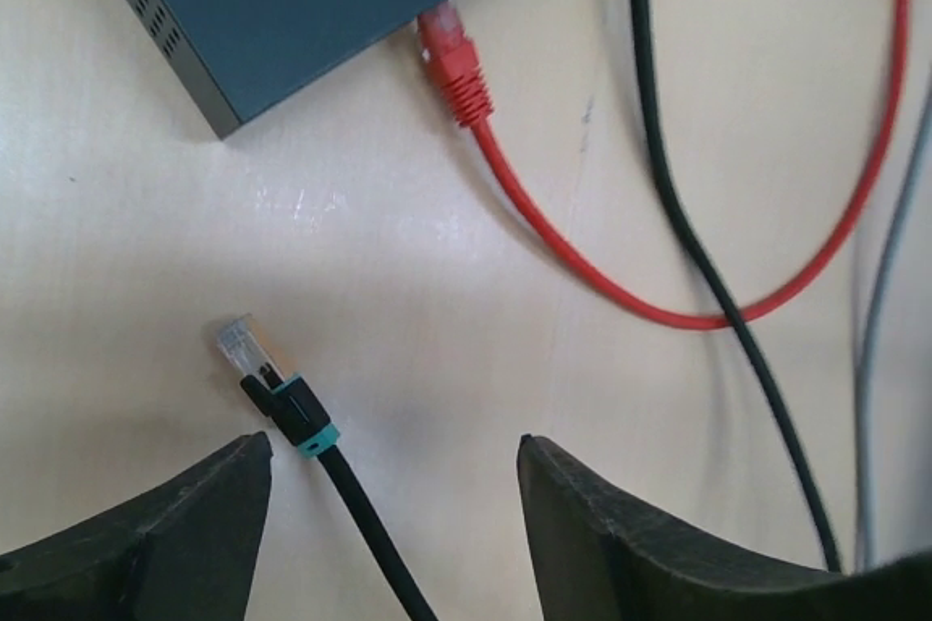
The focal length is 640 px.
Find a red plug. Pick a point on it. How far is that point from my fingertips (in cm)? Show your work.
Where the fingertips would meet: pixel (393, 448), depth ≈ 14.9 cm
Red plug: pixel (452, 59), depth ≈ 18.4 cm
Forward = object depth − fingertip depth = 18.4 − 14.9 = 3.5 cm
Right of the fingertips ≈ 1.6 cm
Down from the fingertips ≈ -11.0 cm
Total distance = √(forward² + right² + down²) = √(3.5² + 1.6² + (-11.0)²) = 11.7 cm
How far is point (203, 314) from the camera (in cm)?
17.7
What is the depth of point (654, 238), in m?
0.258
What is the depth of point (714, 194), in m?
0.271
